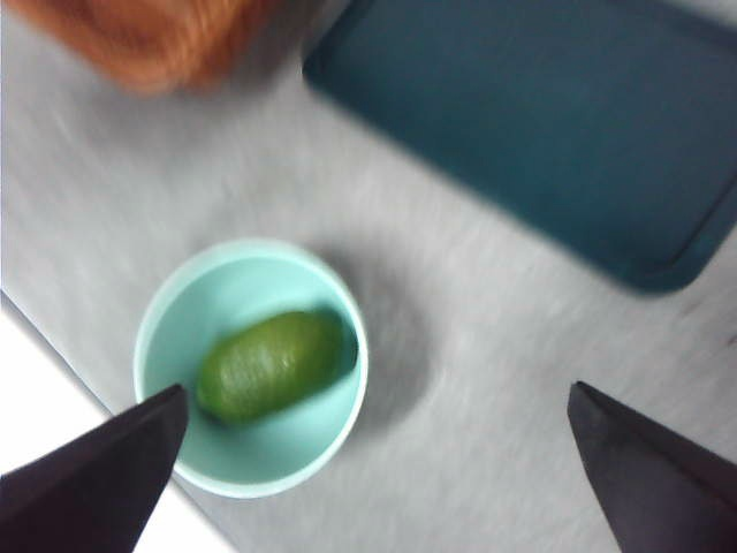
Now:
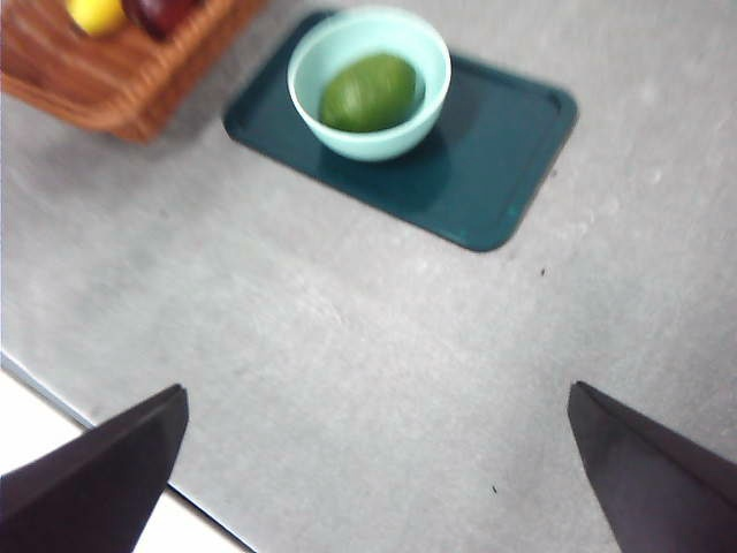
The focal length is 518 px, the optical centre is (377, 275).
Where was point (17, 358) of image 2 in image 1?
[66, 356]
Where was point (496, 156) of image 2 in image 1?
[689, 149]
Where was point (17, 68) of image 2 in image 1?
out of view
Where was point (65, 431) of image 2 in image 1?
hidden
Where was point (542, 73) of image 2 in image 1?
out of view
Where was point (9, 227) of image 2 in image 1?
[54, 189]
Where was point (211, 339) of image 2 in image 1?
hidden
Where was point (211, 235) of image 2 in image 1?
[282, 227]
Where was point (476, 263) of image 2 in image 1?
[634, 314]
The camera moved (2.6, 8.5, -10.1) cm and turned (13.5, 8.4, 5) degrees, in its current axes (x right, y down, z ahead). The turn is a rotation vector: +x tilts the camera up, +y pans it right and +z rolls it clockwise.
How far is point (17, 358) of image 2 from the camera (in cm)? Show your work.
Same point in image 1: (66, 356)
Lens distortion: small
Without the rotation = (66, 356) rotated by (-13.5, -8.4, -5) degrees = (-64, 543)
Shift in y = 543 - 358 = 185 px
Pixels from centre = 543 - 275 = 268 px
Depth = (focal length × move down - pixels from centre × move ahead) / shift = (518 × 8.5 - 268 × (-10.1)) / 185 = (4403 - (-2706.8)) / 185 = 7109.8 / 185 = 38.4 cm
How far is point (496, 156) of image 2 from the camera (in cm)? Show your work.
Same point in image 1: (689, 149)
Lens distortion: small
Without the rotation = (689, 149) rotated by (-13.5, -8.4, -5) degrees = (580, 257)
Shift in y = 257 - 156 = 101 px
Pixels from centre = 257 - 275 = -18 px
Depth = (focal length × move down - pixels from centre × move ahead) / shift = (518 × 8.5 - (-18) × (-10.1)) / 101 = (4403 - 181.8) / 101 = 4221.2 / 101 = 41.8 cm
